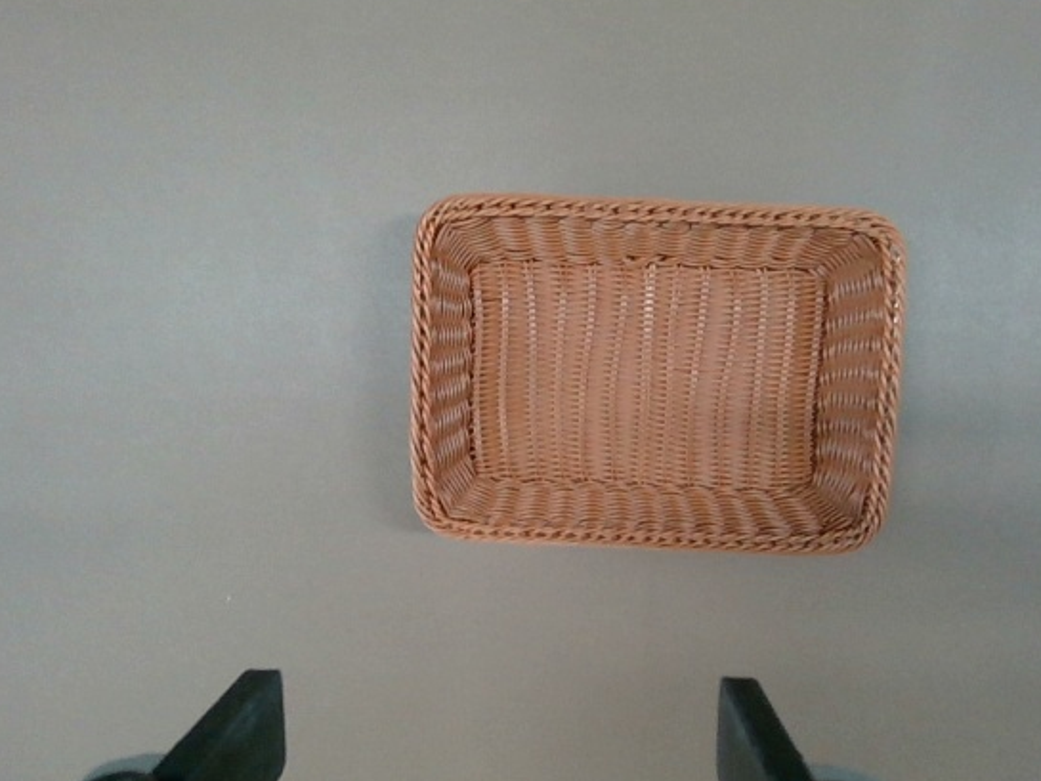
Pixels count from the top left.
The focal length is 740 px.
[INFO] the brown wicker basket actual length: 34.5 centimetres
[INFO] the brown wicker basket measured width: 24.5 centimetres
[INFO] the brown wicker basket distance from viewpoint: 58.2 centimetres
